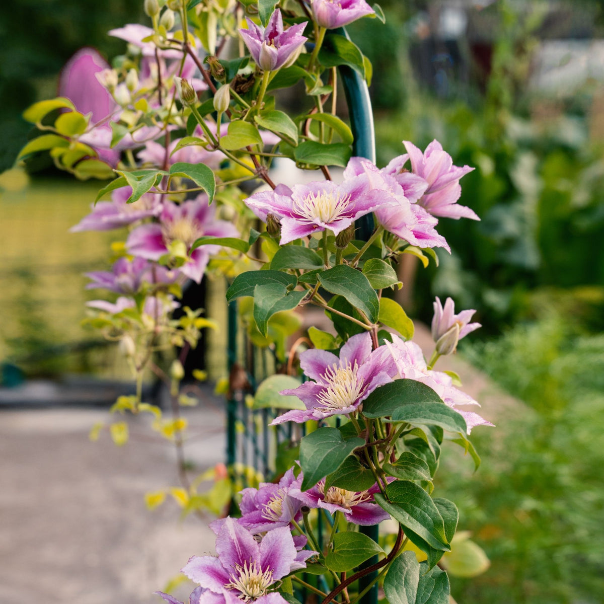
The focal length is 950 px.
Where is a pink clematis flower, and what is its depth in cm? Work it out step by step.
Position in the image: (316, 206)
Opposite edges: (254, 212), (393, 199)
Size in pixels = √((393 - 254)² + (212 - 199)²) = 140 px
True size ≈ 11.2 cm
Distance from the camera = focal length · true size / size in pixels = 950 · 11.2 / 140 = 76.0 cm
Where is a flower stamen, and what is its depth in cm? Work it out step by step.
Position in the image: (341, 387)
Opposite edges: (323, 412), (356, 362)
Size in pixels = √((356 - 323)² + (412 - 362)²) = 60 px
True size ≈ 4.8 cm
Distance from the camera = focal length · true size / size in pixels = 950 · 4.8 / 60 = 76.0 cm
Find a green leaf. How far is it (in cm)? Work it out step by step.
Position in the image: (398, 397)
Opposite edges: (363, 405), (433, 390)
Size in pixels = √((433 - 363)² + (405 - 390)²) = 72 px
True size ≈ 5.5 cm
Distance from the camera = focal length · true size / size in pixels = 950 · 5.5 / 72 = 72.6 cm
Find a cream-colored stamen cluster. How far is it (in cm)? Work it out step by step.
Position in the image: (322, 206)
Opposite edges: (293, 209), (348, 204)
Size in pixels = √((348 - 293)² + (209 - 204)²) = 55 px
True size ≈ 4.4 cm
Distance from the camera = focal length · true size / size in pixels = 950 · 4.4 / 55 = 76.0 cm
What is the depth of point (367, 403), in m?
0.751
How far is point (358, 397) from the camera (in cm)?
74.4
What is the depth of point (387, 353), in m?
0.759
